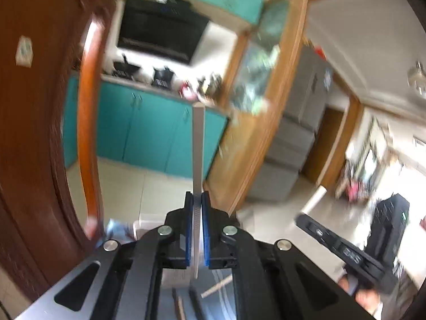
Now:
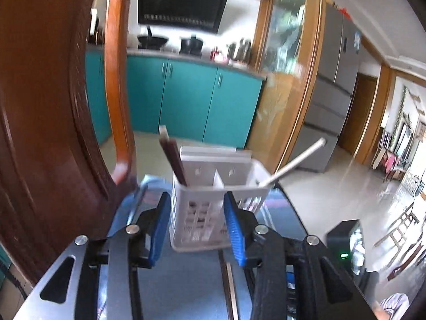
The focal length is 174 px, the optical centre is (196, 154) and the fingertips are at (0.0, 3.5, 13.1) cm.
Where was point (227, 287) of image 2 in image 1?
[179, 316]
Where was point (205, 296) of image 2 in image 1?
[162, 319]
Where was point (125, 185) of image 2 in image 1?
[95, 235]
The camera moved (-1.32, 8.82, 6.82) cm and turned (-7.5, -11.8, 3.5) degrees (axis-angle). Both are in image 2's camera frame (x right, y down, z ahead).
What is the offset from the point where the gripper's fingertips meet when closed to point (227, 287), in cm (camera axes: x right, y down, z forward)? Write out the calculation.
Match in image 1: (179, 316)
Lens distortion: too large to triangulate
Estimated depth ≈ 22.4 cm
Right of the camera ≈ 5.2 cm
Down from the camera ≈ 22.0 cm
From the fingertips = (right, down, depth) − fingertips = (5.2, 22.0, 22.4) − (0.0, 3.5, 13.1) = (5.2, 18.5, 9.3) cm
If I closed now, would that point be between the fingertips? no
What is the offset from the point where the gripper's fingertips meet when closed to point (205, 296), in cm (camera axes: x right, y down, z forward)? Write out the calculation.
Match in image 1: (162, 319)
Lens distortion: too large to triangulate
Estimated depth ≈ 20.7 cm
Right of the camera ≈ 1.5 cm
Down from the camera ≈ 22.2 cm
From the fingertips = (right, down, depth) − fingertips = (1.5, 22.2, 20.7) − (0.0, 3.5, 13.1) = (1.5, 18.7, 7.6) cm
If I closed now, would that point be between the fingertips? no
